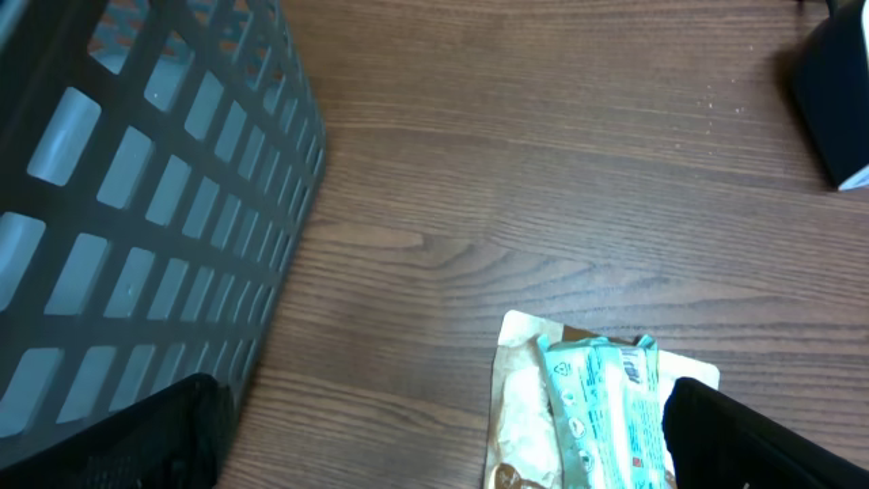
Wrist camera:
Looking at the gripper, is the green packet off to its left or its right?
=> Right
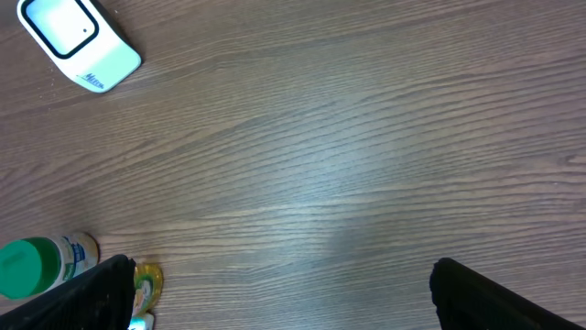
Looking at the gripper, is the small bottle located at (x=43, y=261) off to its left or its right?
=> Left
